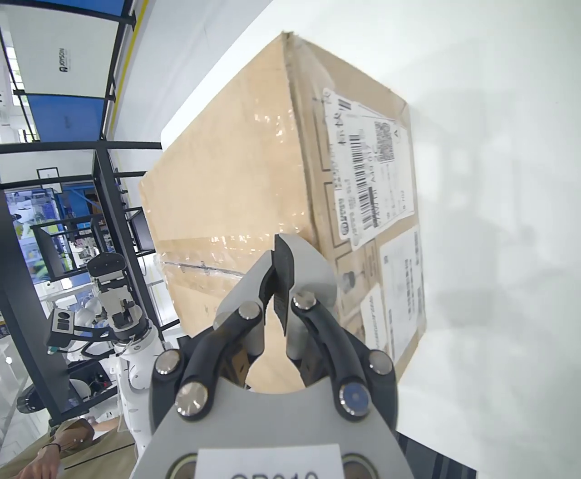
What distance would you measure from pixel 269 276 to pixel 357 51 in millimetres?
246

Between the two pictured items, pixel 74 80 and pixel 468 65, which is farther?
pixel 74 80

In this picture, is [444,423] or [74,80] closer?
[444,423]

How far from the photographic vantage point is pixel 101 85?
250.4cm

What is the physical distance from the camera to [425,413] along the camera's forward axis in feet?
0.834

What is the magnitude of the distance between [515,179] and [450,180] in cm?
4.4

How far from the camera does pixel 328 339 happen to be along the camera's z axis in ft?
0.229

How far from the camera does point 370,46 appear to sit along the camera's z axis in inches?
7.81

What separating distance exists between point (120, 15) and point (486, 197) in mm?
3059

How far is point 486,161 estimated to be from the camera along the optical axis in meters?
0.165

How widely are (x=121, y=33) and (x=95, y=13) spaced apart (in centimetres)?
29.3

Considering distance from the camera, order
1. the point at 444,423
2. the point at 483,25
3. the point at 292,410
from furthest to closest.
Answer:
the point at 444,423 > the point at 483,25 > the point at 292,410

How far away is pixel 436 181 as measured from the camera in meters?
0.195

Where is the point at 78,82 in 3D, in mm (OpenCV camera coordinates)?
(-2314, -1822, 2344)

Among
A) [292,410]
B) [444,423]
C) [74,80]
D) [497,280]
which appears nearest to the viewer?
[292,410]

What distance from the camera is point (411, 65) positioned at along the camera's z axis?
0.181 m

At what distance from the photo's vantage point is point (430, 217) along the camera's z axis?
0.678 feet

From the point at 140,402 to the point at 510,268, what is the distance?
0.589m

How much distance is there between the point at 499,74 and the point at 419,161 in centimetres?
8.3

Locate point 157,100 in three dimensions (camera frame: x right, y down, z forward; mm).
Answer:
(-1156, -1310, 2005)

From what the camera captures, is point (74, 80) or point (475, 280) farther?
point (74, 80)

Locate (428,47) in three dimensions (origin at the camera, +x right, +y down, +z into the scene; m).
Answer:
(0.124, -0.162, 0.168)

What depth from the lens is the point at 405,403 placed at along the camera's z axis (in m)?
0.272
